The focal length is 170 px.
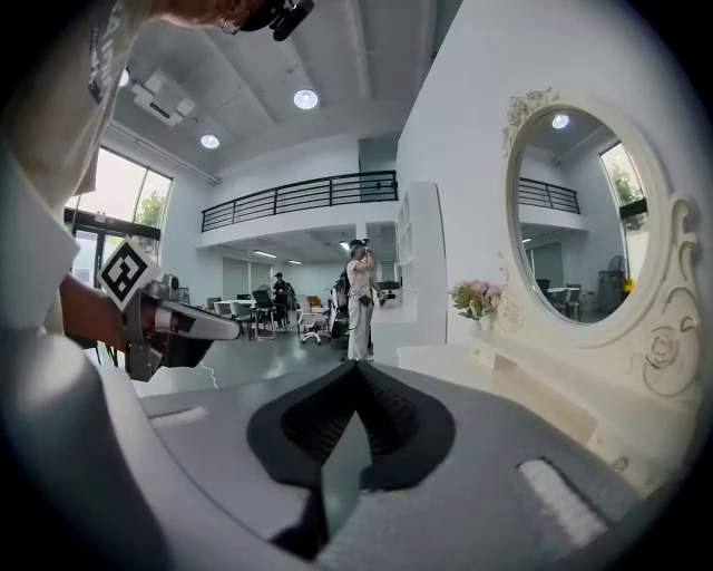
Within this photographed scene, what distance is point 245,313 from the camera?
2.996 m

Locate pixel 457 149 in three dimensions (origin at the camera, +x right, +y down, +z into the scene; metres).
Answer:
(0.596, -0.773, 0.770)

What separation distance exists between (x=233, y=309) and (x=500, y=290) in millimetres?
3834

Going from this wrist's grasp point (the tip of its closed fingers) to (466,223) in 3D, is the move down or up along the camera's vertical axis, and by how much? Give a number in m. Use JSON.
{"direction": "up", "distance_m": 0.373}

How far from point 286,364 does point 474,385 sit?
88.47 inches

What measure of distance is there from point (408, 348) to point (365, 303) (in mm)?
1238

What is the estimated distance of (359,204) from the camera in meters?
3.425

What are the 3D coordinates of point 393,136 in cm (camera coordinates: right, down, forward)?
(91.1, -355.3, 340.1)

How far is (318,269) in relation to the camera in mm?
5365

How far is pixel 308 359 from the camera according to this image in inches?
86.89

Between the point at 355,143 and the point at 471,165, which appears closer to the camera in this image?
the point at 471,165

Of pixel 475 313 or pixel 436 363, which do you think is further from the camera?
pixel 475 313

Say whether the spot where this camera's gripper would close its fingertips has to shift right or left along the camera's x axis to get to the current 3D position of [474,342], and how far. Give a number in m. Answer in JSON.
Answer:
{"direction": "right", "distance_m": 0.452}

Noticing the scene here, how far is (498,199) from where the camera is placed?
514 mm

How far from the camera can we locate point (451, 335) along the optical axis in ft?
3.659

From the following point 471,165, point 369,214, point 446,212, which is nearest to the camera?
point 471,165

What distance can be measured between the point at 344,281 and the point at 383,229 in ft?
7.180

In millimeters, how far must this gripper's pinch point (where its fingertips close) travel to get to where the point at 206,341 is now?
191

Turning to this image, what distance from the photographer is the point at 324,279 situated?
532.9 centimetres

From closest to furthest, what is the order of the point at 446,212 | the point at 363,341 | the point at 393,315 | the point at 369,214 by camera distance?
the point at 446,212 < the point at 393,315 < the point at 363,341 < the point at 369,214

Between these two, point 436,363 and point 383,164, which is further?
point 383,164

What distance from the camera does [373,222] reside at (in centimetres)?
339.3

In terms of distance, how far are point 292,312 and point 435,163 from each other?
159.65 inches

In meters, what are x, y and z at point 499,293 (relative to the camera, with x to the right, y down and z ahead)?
(0.571, 0.056, 0.559)

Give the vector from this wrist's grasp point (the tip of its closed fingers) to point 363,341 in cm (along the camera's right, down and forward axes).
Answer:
(8.9, 70.5, 188.8)

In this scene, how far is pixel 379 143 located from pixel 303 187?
2188 mm

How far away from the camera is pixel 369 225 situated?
3.543m
